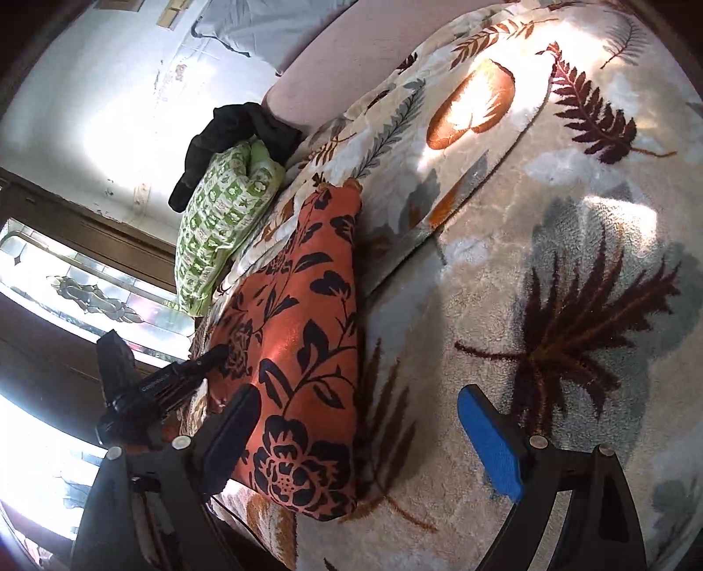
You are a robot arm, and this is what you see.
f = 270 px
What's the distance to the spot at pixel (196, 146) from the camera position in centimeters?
55.6
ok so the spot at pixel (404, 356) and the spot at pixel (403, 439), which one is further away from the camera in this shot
spot at pixel (404, 356)
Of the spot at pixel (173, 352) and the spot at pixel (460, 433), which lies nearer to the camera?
spot at pixel (460, 433)
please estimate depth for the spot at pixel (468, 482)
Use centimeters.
11.0
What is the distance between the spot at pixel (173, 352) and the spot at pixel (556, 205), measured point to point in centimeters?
131.4
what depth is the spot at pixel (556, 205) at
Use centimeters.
12.3
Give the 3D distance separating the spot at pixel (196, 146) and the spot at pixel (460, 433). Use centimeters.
84.3
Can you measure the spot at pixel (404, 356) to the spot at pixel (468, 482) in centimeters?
9.2
